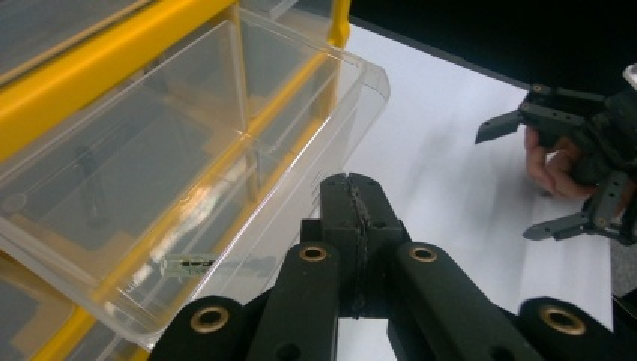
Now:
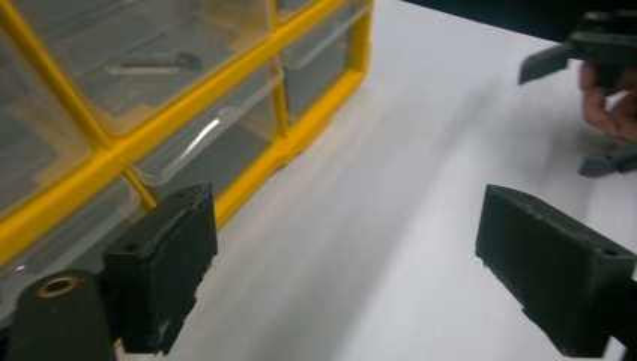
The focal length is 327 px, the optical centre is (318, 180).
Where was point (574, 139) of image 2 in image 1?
[517, 185]
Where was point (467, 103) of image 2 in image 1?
[426, 147]
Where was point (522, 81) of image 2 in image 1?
[478, 142]
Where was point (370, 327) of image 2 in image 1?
out of view
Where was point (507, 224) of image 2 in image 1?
on the gripper
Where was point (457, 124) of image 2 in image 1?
[417, 171]
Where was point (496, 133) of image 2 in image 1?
[452, 180]
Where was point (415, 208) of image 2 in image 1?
hidden
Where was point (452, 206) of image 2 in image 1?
hidden
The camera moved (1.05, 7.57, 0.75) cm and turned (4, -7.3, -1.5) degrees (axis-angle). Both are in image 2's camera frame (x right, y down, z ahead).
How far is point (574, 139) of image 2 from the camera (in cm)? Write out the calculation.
In image 1: (517, 185)
Lens distortion: small
Without the rotation = (517, 185) rotated by (-4, 7.3, 1.5) degrees = (580, 216)
Disparity in y = 216 - 139 = 77 px
Pixels from centre = 216 - 180 = 36 px
Depth = (focal length * move down - pixels from centre * move ahead) / disparity = (327 * 7.57 - 36 * 0.75) / 77 = (2475.39 - 27) / 77 = 2448.39 / 77 = 31.8 cm
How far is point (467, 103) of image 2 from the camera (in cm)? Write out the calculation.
In image 1: (426, 147)
Lens distortion: small
Without the rotation = (426, 147) rotated by (-4, 7.3, 1.5) degrees = (474, 172)
Disparity in y = 172 - 103 = 69 px
Pixels from centre = 172 - 180 = -8 px
Depth = (focal length * move down - pixels from centre * move ahead) / disparity = (327 * 7.57 - (-8) * 0.75) / 69 = (2475.39 - (-6)) / 69 = 2481.39 / 69 = 36.0 cm
